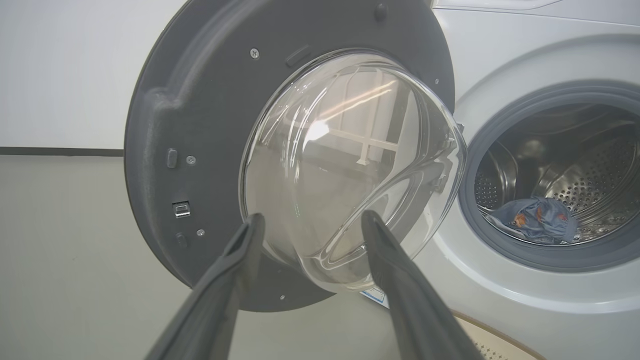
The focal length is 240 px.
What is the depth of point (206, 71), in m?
0.17
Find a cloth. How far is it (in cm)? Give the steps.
Location: (534, 219)
Endpoints: (530, 241), (535, 196)
Size in pixels = √((535 − 530)² + (241 − 196)²) = 45 px
Physical size ≈ 9.3 cm
Depth = focal length × physical size / size in pixels = 240 × 9.3 / 45 = 49.6 cm
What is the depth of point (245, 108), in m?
0.20
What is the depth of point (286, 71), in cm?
20.3
